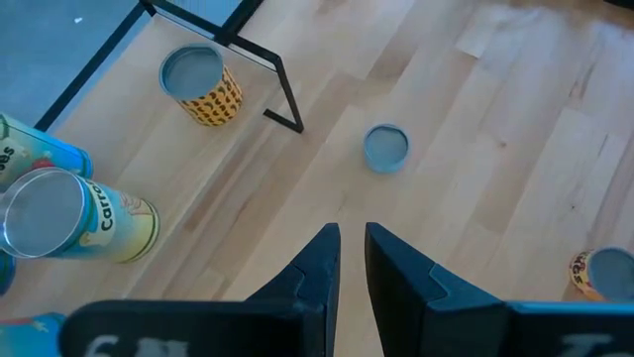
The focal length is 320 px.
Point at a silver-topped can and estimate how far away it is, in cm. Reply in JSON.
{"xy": [71, 219], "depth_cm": 23.3}
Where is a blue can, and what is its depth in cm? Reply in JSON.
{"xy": [27, 333], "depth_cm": 26.6}
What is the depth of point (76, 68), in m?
1.653
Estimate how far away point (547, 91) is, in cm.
48.6
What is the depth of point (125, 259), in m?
0.305
